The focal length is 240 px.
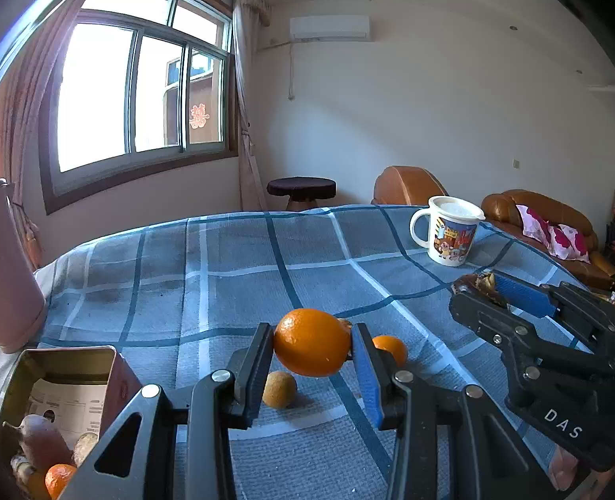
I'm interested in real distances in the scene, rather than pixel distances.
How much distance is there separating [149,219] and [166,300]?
49.88 inches

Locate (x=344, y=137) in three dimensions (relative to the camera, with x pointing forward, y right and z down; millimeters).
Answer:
(2246, 367, -1133)

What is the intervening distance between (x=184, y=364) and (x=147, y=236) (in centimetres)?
23.3

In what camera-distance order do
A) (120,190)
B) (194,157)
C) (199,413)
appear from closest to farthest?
(199,413), (120,190), (194,157)

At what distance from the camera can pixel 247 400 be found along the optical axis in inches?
2.62

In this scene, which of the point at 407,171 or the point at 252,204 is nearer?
the point at 407,171

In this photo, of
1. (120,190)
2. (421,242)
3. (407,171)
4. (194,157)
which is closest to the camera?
(421,242)

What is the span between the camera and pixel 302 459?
0.11m

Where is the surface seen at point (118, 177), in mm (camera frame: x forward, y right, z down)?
(940, -979, -395)

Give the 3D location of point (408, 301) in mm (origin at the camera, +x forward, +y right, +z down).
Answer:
(262, 118, 59)

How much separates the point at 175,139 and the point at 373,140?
1799 millimetres

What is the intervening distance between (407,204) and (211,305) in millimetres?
1187

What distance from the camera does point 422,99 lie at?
1891 mm

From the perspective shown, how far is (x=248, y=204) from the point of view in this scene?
241.9 centimetres

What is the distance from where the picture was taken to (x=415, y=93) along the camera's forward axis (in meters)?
1.88

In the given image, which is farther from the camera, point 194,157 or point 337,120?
point 337,120

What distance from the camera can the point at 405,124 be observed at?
2044 millimetres

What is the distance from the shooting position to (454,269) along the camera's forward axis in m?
0.35

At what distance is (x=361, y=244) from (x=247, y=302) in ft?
0.67

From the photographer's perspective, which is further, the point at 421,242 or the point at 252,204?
the point at 252,204

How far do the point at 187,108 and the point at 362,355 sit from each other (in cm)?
196.4

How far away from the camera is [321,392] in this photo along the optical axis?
0.16m

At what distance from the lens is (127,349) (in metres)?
0.18
